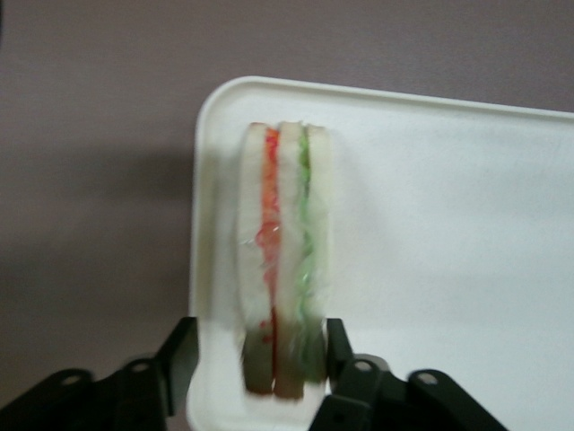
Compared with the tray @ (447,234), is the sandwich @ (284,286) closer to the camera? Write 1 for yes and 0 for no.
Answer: 1
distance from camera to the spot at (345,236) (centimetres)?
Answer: 23.9 cm.
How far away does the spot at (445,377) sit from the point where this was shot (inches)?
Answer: 4.1 in.
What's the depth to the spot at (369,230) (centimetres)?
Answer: 23.9 cm.
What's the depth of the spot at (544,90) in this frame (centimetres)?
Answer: 22.2 cm.
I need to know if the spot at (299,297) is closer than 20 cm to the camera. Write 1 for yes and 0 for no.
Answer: 1
